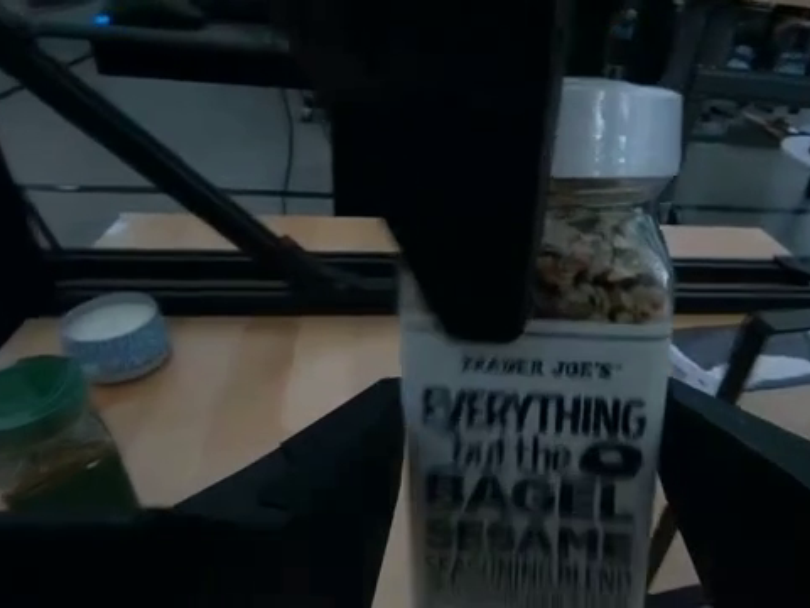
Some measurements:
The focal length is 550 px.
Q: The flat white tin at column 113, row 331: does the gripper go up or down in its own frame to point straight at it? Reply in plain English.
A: In the gripper's own frame, the vertical direction toward the flat white tin at column 113, row 331 is down.
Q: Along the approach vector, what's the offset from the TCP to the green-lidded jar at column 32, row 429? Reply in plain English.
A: To be level with the green-lidded jar at column 32, row 429, the gripper must still advance 8.5 cm.
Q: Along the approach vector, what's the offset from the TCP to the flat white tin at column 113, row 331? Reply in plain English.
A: To be level with the flat white tin at column 113, row 331, the gripper must still advance 23.5 cm.
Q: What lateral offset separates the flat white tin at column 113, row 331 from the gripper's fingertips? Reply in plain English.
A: With respect to the gripper tips, the lateral displacement of the flat white tin at column 113, row 331 is 25.1 cm to the left.
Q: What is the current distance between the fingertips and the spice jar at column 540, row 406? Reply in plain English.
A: The distance from the fingertips to the spice jar at column 540, row 406 is 2.4 cm.
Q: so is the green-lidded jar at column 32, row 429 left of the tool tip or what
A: Yep.
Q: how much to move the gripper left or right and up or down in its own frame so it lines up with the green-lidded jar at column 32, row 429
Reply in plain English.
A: To center the green-lidded jar at column 32, row 429 on the tool axis, the gripper moves 18.3 cm to the left and 6.4 cm down.
